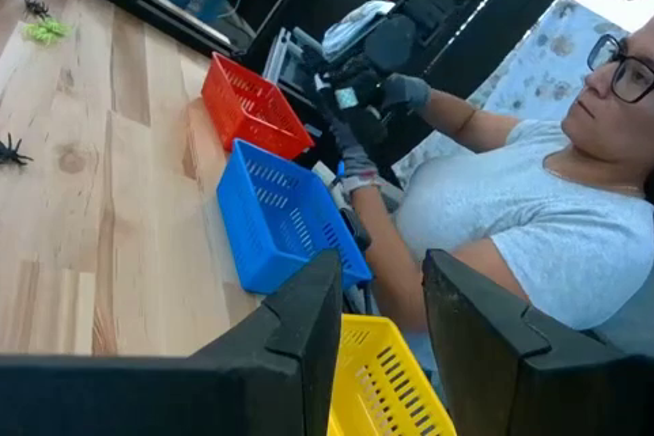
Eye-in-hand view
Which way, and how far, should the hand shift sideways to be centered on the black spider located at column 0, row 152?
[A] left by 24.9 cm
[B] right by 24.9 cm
[A]

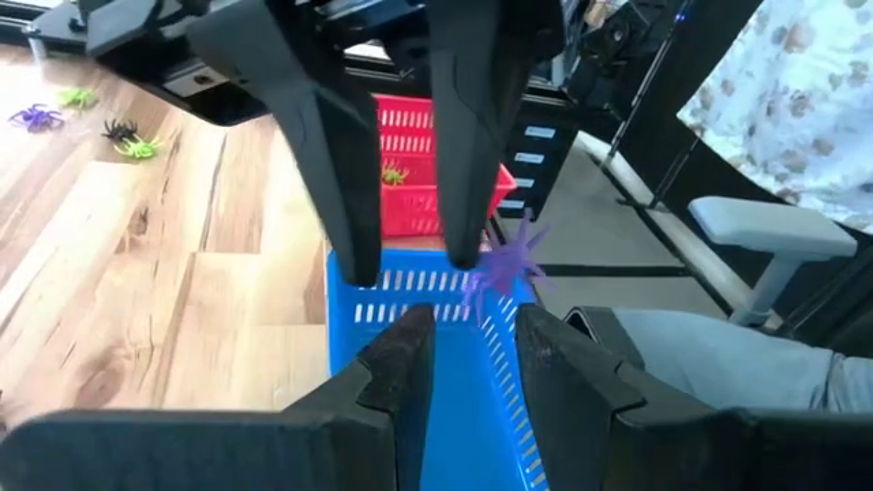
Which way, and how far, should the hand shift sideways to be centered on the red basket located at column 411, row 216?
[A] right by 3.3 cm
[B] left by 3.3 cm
[B]

